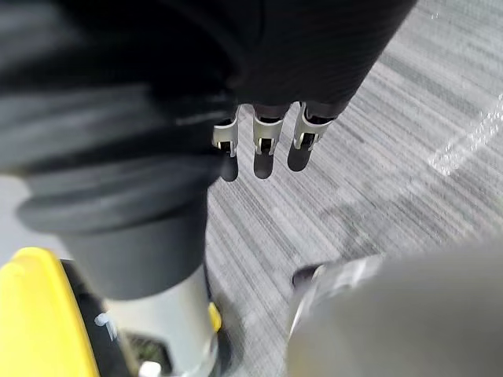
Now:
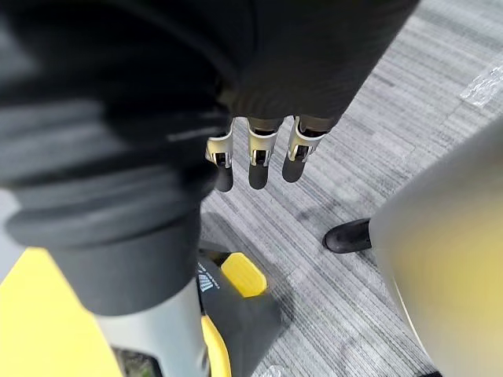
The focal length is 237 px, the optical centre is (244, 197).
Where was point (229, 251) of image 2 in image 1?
hidden
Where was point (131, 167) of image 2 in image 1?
on the gripper
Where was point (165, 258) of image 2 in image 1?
on the gripper
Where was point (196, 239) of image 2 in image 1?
on the gripper
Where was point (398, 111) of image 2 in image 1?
[365, 169]
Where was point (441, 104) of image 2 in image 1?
[406, 167]
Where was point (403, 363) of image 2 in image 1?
out of view
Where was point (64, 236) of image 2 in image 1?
on the gripper
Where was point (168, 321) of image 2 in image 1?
on the gripper
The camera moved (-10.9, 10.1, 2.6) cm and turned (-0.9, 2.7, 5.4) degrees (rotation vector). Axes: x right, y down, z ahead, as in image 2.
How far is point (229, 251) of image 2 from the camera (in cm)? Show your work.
Match in image 1: hidden, so can't triangulate
Estimated depth ~ 63.9 cm
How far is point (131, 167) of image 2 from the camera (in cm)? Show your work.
Match in image 1: it moves with the camera, so can't triangulate
Estimated depth ~ 4.8 cm
